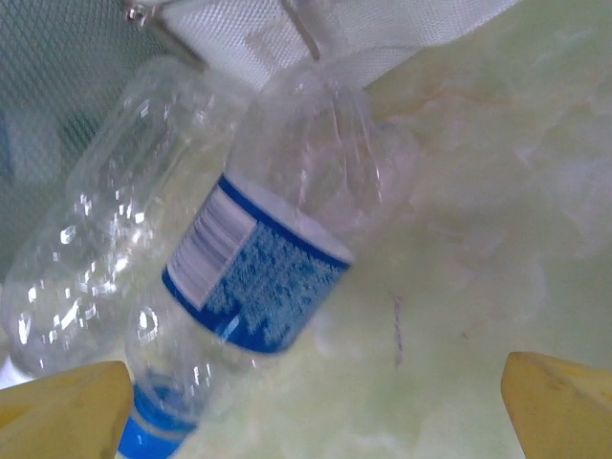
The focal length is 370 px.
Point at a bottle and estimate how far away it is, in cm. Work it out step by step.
Position in the image: (313, 179)
Endpoints: (187, 230), (307, 322)
Span in pixels = sqrt((307 - 187)^2 + (322 - 230)^2) = 151 px
True span: about 5.1 cm
Distance = focal length * true span / span in pixels = 370 * 5.1 / 151 = 12.5 cm
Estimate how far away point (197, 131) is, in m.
0.133
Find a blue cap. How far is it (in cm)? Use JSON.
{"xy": [141, 444], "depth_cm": 13.4}
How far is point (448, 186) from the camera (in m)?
0.148
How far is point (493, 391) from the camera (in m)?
0.128
